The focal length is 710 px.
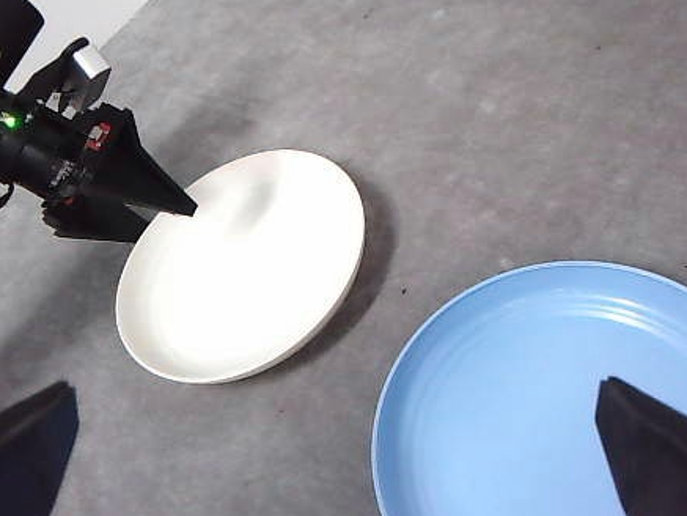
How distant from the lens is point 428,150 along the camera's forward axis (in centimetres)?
52.5

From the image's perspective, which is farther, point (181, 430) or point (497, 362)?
point (181, 430)

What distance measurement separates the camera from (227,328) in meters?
0.492

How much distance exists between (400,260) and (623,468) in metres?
0.365

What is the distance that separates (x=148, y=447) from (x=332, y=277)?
0.165 m

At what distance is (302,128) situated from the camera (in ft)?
1.966

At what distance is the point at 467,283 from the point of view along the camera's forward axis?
44.6 centimetres

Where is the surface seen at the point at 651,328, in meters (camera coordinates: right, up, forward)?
(0.164, -0.037, 0.382)

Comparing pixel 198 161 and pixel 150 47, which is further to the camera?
pixel 150 47

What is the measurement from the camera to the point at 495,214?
1.535 feet

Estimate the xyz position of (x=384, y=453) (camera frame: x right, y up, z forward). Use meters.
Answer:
(0.022, -0.105, 0.386)

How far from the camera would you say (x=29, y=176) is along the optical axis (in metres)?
0.453

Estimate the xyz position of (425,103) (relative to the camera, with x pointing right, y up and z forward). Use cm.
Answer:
(6.5, 12.3, 55.6)

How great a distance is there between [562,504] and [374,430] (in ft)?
0.328

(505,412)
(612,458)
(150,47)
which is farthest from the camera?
(150,47)

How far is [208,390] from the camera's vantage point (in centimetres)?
48.0

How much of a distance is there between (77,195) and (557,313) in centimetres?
31.3

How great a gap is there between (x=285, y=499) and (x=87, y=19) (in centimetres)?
127.4

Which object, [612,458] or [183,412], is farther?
[183,412]

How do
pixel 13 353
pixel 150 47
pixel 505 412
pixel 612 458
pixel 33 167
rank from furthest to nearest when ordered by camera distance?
pixel 150 47 > pixel 13 353 > pixel 33 167 > pixel 505 412 > pixel 612 458

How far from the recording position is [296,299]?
18.82 inches

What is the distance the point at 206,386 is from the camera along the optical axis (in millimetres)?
484

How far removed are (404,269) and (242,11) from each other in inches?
16.20
